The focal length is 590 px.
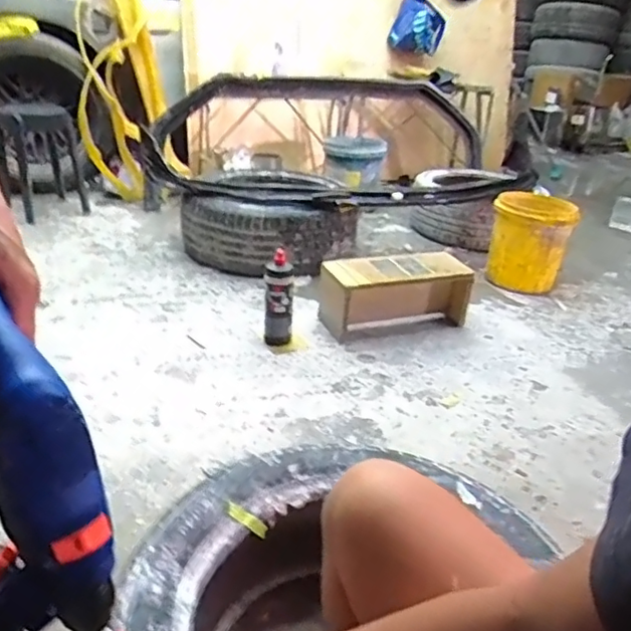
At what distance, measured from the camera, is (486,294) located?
2.147 meters

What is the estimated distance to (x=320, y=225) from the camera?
211.2cm

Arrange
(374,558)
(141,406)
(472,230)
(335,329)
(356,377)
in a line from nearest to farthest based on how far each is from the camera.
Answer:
(374,558) → (141,406) → (356,377) → (335,329) → (472,230)

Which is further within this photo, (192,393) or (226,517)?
(192,393)

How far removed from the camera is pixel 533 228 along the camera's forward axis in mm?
2119

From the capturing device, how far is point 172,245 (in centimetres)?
245.0

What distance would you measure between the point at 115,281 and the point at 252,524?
143.0cm

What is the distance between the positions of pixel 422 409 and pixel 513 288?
3.297 ft

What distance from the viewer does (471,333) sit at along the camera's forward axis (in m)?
1.891

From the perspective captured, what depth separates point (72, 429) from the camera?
0.368 metres

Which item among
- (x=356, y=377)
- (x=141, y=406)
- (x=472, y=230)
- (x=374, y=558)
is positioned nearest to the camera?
(x=374, y=558)

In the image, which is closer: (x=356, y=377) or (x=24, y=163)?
(x=356, y=377)

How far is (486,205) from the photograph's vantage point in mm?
2409

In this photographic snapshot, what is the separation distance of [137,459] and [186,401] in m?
0.231

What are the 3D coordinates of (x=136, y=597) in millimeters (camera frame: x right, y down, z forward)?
(-212, 333, 702)

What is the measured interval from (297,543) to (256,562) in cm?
7.0

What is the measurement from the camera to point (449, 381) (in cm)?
161.9

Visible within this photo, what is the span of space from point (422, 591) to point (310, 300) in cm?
156.1

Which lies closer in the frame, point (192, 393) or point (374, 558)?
point (374, 558)

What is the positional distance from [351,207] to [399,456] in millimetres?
1318

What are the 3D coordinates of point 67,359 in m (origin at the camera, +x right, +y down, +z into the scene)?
(-0.666, 0.118, 1.597)

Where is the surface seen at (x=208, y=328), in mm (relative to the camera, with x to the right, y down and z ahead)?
(-322, 38, 1784)

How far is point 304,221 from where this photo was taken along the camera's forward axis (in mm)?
2072
